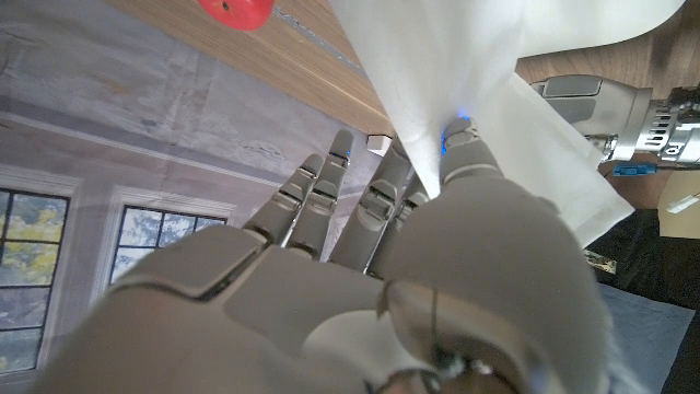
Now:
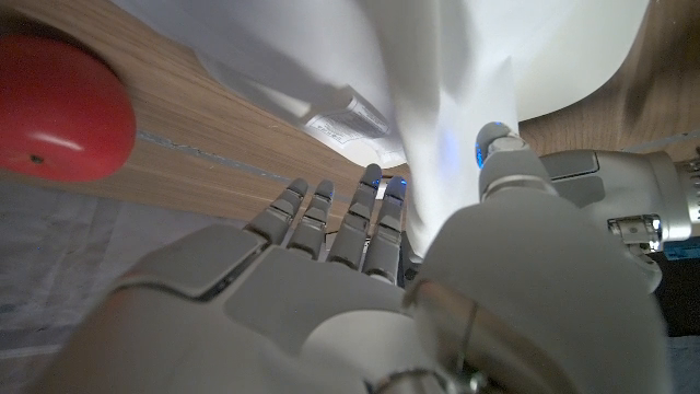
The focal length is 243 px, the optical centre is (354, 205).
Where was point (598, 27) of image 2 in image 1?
out of view
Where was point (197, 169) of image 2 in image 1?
[288, 40]
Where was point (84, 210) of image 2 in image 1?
[191, 60]
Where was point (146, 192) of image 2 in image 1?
[239, 54]
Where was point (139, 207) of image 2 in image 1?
[228, 68]
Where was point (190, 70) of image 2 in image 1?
out of view
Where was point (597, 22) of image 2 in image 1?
out of view
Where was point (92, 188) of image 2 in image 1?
[200, 41]
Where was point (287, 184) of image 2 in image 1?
[355, 72]
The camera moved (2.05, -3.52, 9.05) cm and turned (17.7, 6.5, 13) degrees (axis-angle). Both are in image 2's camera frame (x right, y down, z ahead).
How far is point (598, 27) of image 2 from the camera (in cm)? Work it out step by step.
Match in image 1: out of view, so can't triangulate
Depth ≈ 13.6 cm
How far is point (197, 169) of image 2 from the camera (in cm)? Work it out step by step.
Match in image 1: (288, 40)
Lens distortion: small, but non-square pixels can throw off triangulation
Depth ≈ 30.7 cm
